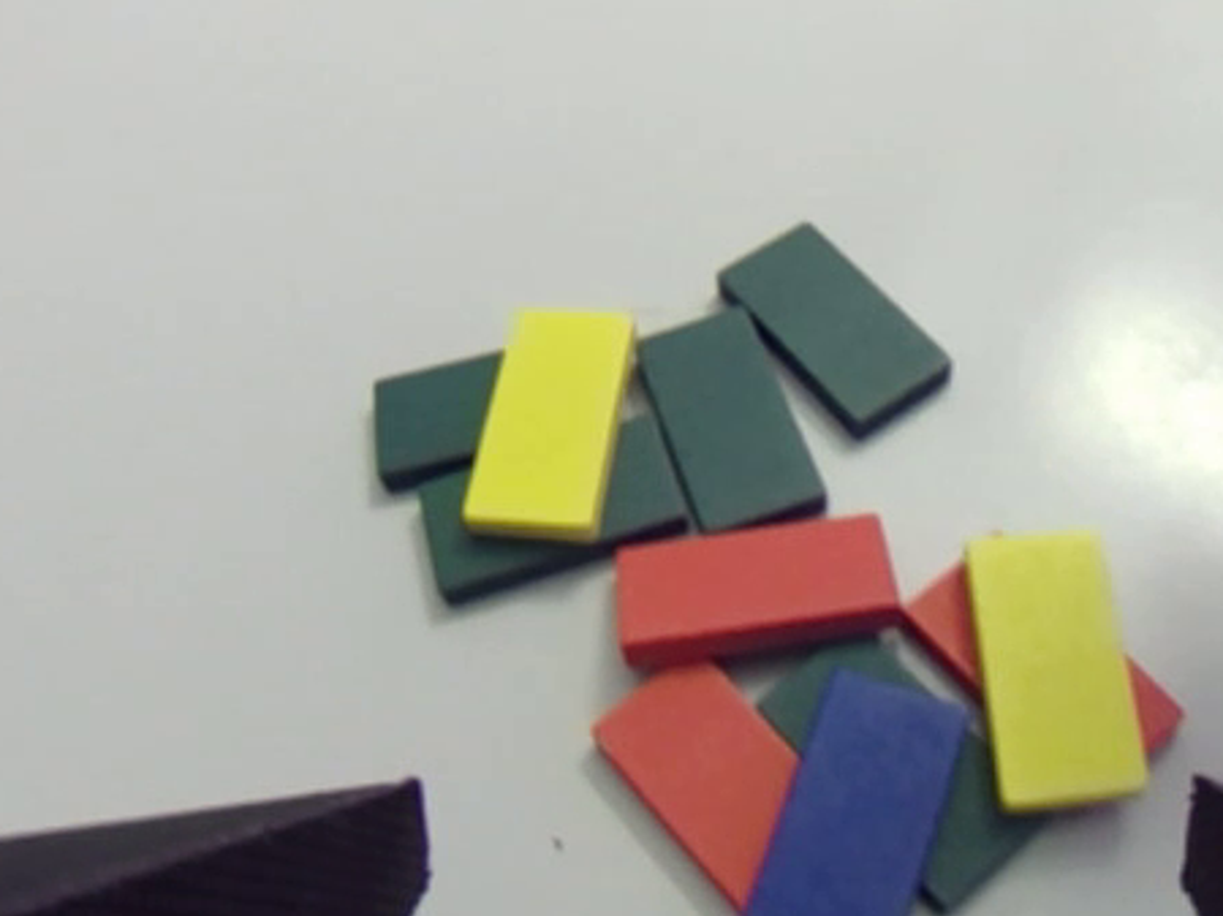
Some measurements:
### Would shifting the dark green brick seen at 482,566 to the right, in the camera's view, reduce its clearance from the yellow brick seen at 1061,716?
a: yes
b: no
a

### With pixel x growing to the right, is the x of the dark green brick seen at 482,566 minus the x of the yellow brick seen at 1061,716 negative or positive?
a: positive
b: negative
b

### Sorting the yellow brick seen at 1061,716 and the dark green brick seen at 482,566 by pixel row counted from the top, smallest first, which ends up first in the list: the dark green brick seen at 482,566 or the yellow brick seen at 1061,716?
a: the yellow brick
b: the dark green brick
b

### If rows were numbered upward starting from the bottom edge, which of the yellow brick seen at 1061,716 or the dark green brick seen at 482,566 would be in a lower-numbered row?
a: the yellow brick
b: the dark green brick
a

